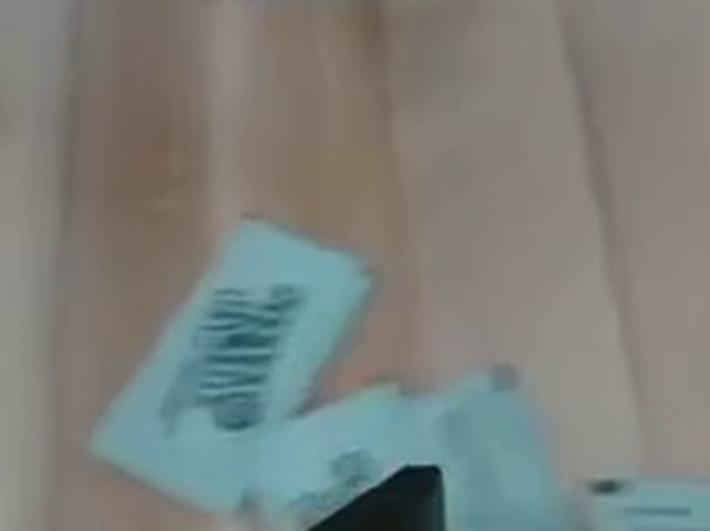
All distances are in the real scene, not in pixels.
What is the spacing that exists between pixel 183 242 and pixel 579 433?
0.330ft

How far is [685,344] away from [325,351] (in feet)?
0.25

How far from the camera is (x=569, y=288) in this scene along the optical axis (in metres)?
0.23

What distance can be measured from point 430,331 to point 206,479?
5.5cm

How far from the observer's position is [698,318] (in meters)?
0.22

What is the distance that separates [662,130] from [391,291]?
0.07 meters

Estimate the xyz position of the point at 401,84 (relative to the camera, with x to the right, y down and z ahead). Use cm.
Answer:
(1.2, -4.4, 26.5)

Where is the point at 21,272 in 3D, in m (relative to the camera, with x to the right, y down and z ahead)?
(-0.072, 0.002, 0.258)

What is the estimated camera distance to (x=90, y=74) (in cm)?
28.5

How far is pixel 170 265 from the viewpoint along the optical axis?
9.90 inches

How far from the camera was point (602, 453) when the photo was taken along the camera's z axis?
209mm

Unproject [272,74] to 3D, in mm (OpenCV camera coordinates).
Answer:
(-19, -46, 274)

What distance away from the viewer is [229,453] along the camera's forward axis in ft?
0.73

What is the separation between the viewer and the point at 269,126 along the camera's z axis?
0.873ft

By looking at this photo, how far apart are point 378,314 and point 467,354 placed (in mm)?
22

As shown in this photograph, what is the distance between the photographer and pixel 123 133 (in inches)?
10.77

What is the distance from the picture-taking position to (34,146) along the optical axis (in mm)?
276

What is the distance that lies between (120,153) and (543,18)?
107 millimetres
